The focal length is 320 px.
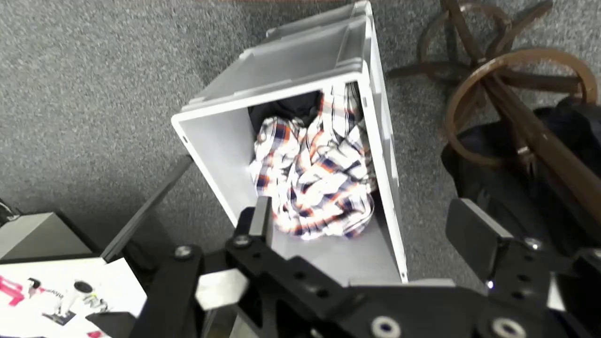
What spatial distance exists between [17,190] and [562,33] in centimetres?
300.5

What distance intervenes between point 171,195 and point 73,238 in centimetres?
102.9

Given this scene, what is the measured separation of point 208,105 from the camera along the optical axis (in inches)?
25.13

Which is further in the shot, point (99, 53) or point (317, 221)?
point (99, 53)

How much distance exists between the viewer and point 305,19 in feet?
3.772

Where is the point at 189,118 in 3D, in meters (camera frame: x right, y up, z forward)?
(-0.214, 0.102, 0.646)

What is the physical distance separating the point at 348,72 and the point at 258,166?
0.429 meters

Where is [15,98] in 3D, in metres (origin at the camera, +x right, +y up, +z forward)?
(-1.456, 0.362, 1.669)

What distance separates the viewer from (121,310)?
127.0 cm

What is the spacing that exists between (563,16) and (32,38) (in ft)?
6.803

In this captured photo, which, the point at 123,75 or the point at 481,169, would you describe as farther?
the point at 123,75

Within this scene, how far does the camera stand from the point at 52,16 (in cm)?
136.0

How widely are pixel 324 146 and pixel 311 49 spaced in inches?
9.33

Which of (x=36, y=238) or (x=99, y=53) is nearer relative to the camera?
(x=99, y=53)

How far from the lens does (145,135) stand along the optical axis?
1647mm

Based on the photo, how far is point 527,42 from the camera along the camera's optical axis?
1.083m

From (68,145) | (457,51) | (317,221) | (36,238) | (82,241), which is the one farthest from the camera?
(82,241)

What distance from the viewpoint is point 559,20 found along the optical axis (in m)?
1.032

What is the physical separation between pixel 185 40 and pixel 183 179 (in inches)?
30.38

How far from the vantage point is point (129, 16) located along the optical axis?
50.95 inches

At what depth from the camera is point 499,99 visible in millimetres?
746

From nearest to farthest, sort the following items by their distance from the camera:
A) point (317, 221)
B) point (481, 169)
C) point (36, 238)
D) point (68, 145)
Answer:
point (481, 169), point (317, 221), point (68, 145), point (36, 238)

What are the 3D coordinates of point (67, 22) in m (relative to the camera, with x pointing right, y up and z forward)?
(-0.966, 0.619, 1.360)
